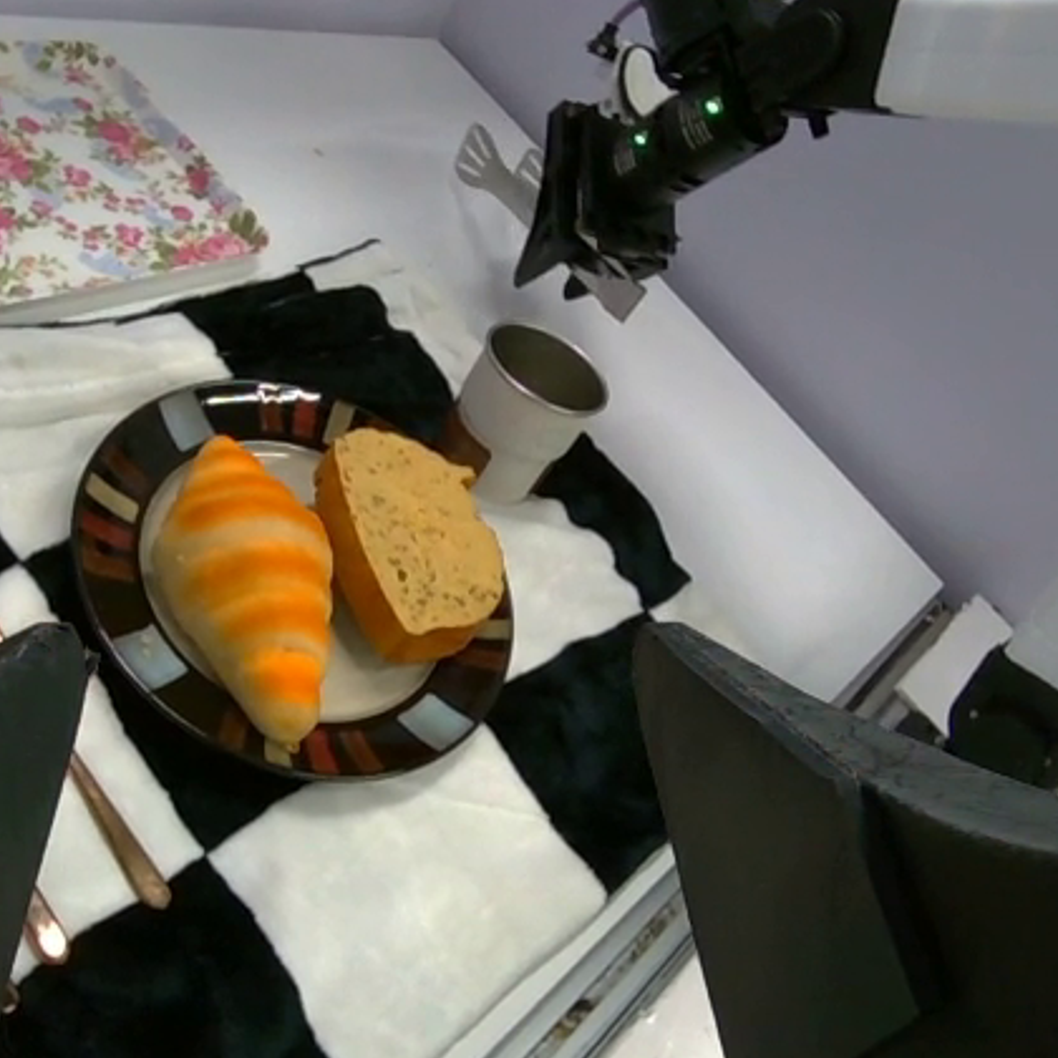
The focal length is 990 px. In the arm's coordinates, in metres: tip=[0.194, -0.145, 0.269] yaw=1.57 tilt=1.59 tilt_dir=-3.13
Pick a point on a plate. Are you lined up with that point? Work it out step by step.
Plate: pixel (122, 510)
Where the gripper would land if lowered vertically: (47, 1032)
Error right in the image ≈ -0.016 m (as if seen from straight overhead; perspective puts the point's pixel right of the landing spot)
Error up in the image ≈ 0.215 m
Image right, in the arm's axes = (cos(yaw), sin(yaw)) = (cos(1.57), sin(1.57)) = (0.001, 1.000)
Image up, in the arm's axes = (-sin(yaw), cos(yaw)) = (-1.000, 0.001)
Move = error right · image right + error up · image up = -0.016 · (0.001, 1.000) + 0.215 · (-1.000, 0.001) = (-0.215, -0.016) m
Goal = tip + move = (0.194, -0.145) + (-0.215, -0.016) = (-0.021, -0.161) m
Distance to move = √((-0.215)² + (-0.016)²) = 0.216 m
Lined up (within 0.02 m)? 0.216 ≥ 0.02, so no
